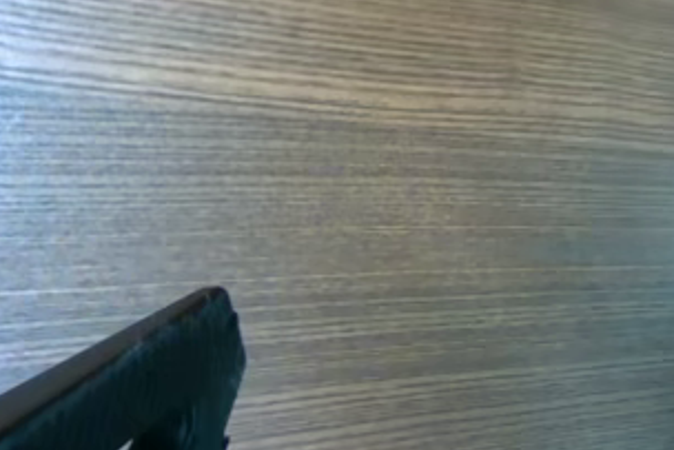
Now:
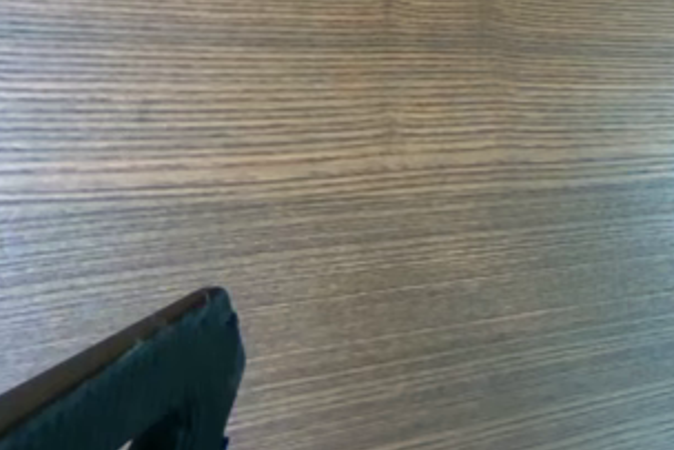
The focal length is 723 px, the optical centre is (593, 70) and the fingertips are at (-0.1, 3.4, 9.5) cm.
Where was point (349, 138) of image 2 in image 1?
[474, 78]
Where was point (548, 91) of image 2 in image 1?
[657, 59]
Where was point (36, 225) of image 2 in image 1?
[194, 120]
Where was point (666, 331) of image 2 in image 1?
out of view
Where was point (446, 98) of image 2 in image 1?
[564, 52]
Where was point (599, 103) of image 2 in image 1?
out of view
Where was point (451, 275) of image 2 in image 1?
[553, 221]
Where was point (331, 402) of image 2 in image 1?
[436, 324]
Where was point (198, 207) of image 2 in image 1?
[335, 124]
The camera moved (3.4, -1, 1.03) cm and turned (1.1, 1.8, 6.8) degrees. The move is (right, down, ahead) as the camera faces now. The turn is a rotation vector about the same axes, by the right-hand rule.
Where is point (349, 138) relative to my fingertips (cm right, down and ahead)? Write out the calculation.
Match in image 1: (474, 78)
Lens distortion: small
With the camera's turn undone = (474, 78) rotated by (-1.1, -1.8, -6.8) degrees = (453, 107)
Shift in x = 453 - 349 = 104 px
Pixels from centre = 453 - 593 = -140 px
Depth = (focal length * move right - pixels from centre * move ahead) / shift = (723 * 3.4 - (-140) * 1.03) / 104 = (2458.2 - (-144.2)) / 104 = 2602.4 / 104 = 25.0 cm
Right of the camera = (x - centre x) * depth / focal length = (349 - 593) * 25.0 / 723 = -8.4 cm
Down from the camera = (y - centre y) * depth / focal length = (138 - 70) * 25.0 / 723 = 2.4 cm
From the fingertips = (right, down, depth) - fingertips = (-8.4, 2.4, 25.0) - (-0.1, 3.4, 9.5) = (-8.3, -1.0, 15.5) cm
Between the fingers? no
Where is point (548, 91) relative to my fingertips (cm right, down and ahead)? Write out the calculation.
Match in image 1: (657, 59)
Lens distortion: small
With the camera's turn undone = (657, 59) rotated by (-1.1, -1.8, -6.8) degrees = (633, 67)
Shift in x = 633 - 548 = 85 px
Pixels from centre = 633 - 593 = 40 px
Depth = (focal length * move right - pixels from centre * move ahead) / shift = (723 * 3.4 - 40 * 1.03) / 85 = (2458.2 - 41.2) / 85 = 2417 / 85 = 28.4 cm
Right of the camera = (x - centre x) * depth / focal length = (548 - 593) * 28.4 / 723 = -1.8 cm
Down from the camera = (y - centre y) * depth / focal length = (91 - 70) * 28.4 / 723 = 0.8 cm
From the fingertips = (right, down, depth) - fingertips = (-1.8, 0.8, 28.4) - (-0.1, 3.4, 9.5) = (-1.7, -2.6, 18.9) cm
Between the fingers? no
